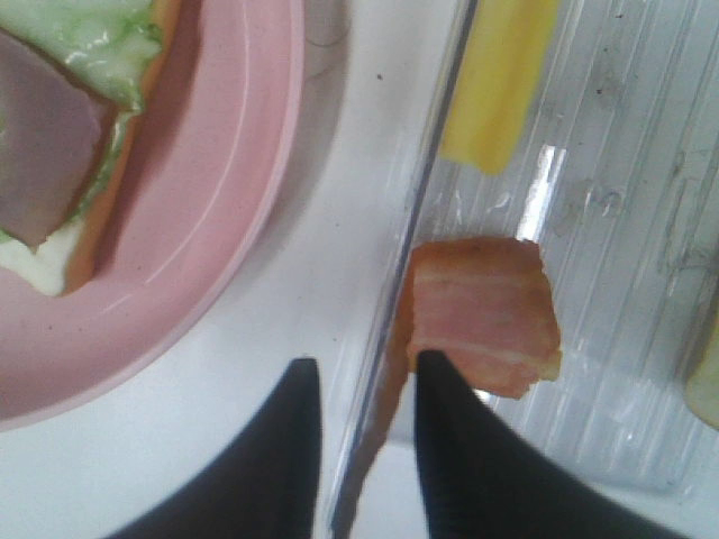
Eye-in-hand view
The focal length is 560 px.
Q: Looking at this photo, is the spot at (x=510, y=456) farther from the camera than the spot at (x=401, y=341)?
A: Nope.
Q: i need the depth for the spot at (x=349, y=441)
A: 19.0 cm.
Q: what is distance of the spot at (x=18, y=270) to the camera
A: 15.1 cm.
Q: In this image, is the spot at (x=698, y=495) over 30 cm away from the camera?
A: Nope.
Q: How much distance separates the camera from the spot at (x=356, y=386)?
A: 18.6 cm.
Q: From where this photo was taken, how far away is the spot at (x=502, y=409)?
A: 18.8 cm.
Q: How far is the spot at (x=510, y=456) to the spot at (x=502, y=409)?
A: 11.5 cm.
